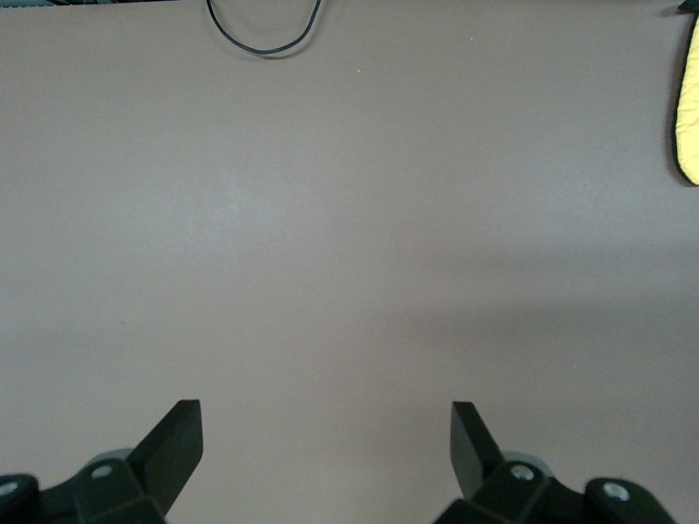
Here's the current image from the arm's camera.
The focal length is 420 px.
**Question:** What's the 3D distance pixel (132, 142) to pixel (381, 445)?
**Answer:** 56.4 cm.

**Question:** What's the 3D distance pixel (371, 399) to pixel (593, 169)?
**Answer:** 44.4 cm.

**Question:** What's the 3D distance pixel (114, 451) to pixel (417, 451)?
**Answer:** 45.4 cm.

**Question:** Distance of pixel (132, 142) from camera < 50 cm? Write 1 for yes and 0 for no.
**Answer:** 0

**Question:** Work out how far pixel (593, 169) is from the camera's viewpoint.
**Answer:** 57.5 cm.

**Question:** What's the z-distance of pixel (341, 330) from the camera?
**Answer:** 60.4 cm.

